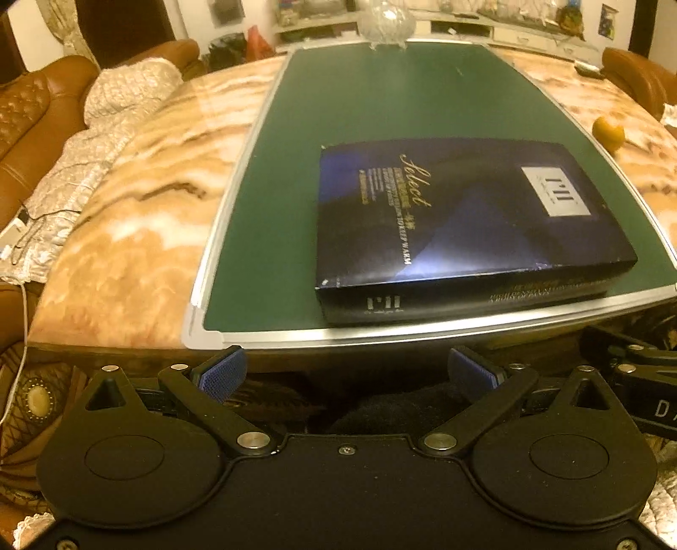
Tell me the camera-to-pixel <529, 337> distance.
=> 24.0 cm.
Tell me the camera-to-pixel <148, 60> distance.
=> 100.6 cm.
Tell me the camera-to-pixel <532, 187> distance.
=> 23.9 cm.
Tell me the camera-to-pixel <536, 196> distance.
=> 23.3 cm.
